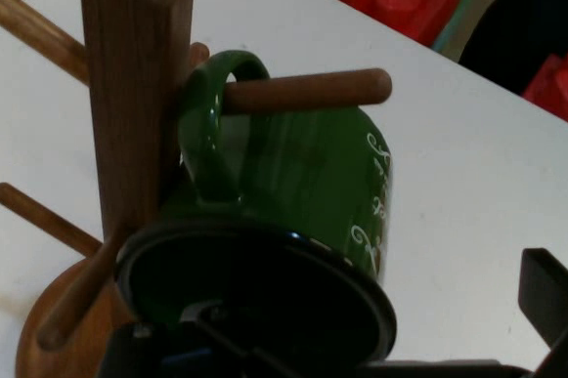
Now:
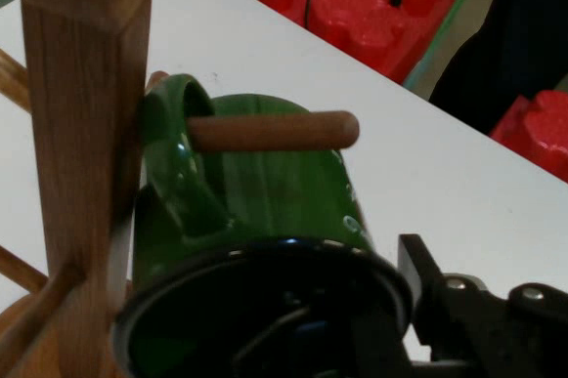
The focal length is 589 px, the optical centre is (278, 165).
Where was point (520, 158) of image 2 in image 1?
[552, 117]
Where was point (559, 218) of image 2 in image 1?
out of view
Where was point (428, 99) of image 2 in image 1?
[458, 60]
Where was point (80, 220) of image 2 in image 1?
[134, 183]
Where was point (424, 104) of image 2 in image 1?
[453, 66]
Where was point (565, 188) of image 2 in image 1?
out of view
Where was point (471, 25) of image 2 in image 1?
out of view
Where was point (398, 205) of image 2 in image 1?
[429, 168]
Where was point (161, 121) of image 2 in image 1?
[207, 87]
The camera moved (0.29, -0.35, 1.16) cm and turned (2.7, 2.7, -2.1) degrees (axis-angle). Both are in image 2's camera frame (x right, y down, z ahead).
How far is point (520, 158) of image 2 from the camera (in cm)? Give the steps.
In image 1: (552, 117)
Lens distortion: small
Without the rotation = (552, 117) rotated by (-2.7, -2.7, 2.1) degrees = (519, 155)
Shift in y = 155 - 158 = -3 px, too small to triangulate
Depth by eye ≈ 61.8 cm
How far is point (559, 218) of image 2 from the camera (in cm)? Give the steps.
In image 1: out of view, so can't triangulate
Depth by eye ≈ 57.6 cm
